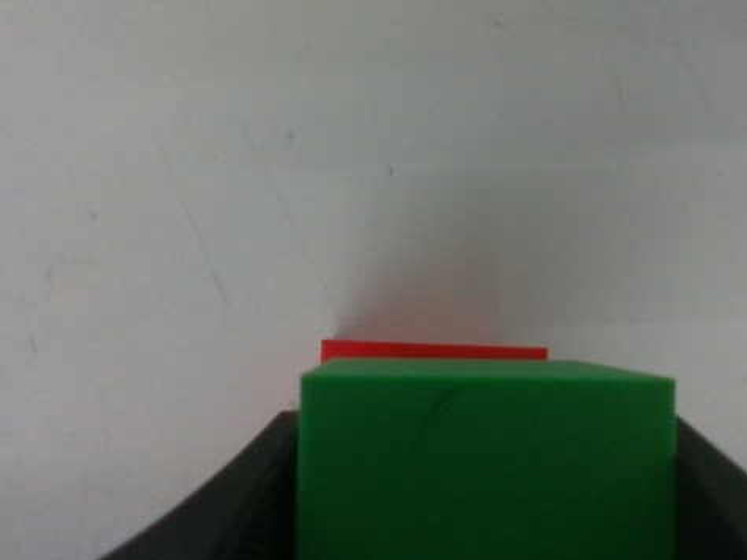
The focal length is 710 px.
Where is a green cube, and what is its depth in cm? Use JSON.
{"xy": [482, 463], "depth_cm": 9.9}
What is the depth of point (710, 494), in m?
0.089
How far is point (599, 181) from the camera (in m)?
0.214
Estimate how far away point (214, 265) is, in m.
0.201
